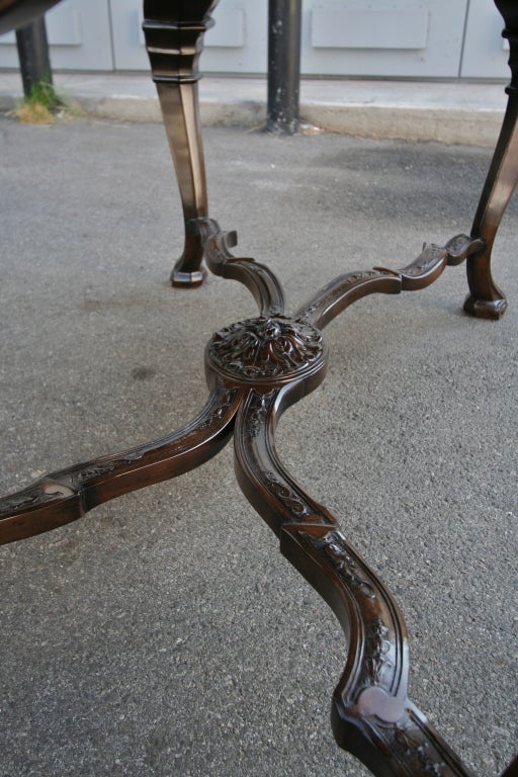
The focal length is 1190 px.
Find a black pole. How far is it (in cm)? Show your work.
Location: (33, 55)
Endpoints: (29, 94), (32, 21)
Span in the image = √((32 − 29)² + (94 − 21)²) = 73 px
Actual span ≈ 23.8 cm
Distance = focal length × actual span ÷ span in the image = 1190 × 23.8 ÷ 73 = 388.0 cm
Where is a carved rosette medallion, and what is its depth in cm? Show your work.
Location: (266, 351)
Endpoints: (206, 354), (326, 349)
Span in the image = √((326 − 206)² + (354 − 349)²) = 120 px
Actual span ≈ 16.4 cm
Distance = focal length × actual span ÷ span in the image = 1190 × 16.4 ÷ 120 = 162.6 cm
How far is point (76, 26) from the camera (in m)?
4.385
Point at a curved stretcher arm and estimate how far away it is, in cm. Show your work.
Location: (386, 279)
Endpoints: (295, 316), (482, 243)
Span in the image = √((482 − 295)² + (316 − 243)²) = 201 px
Actual span ≈ 32.8 cm
Distance = focal length × actual span ÷ span in the image = 1190 × 32.8 ÷ 201 = 194.2 cm
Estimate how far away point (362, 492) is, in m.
1.677
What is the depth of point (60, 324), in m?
2.127
